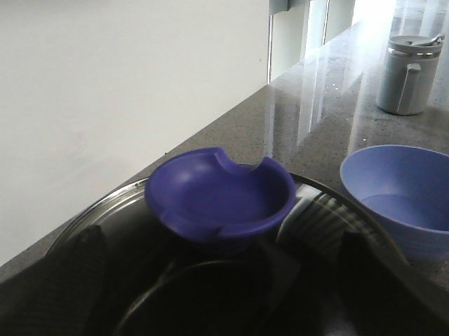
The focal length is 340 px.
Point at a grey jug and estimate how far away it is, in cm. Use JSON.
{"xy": [412, 57], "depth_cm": 57.1}
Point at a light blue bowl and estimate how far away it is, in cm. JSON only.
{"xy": [400, 182], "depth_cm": 41.1}
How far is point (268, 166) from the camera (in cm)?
15.3
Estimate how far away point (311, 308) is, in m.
0.169
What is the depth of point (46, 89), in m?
0.334
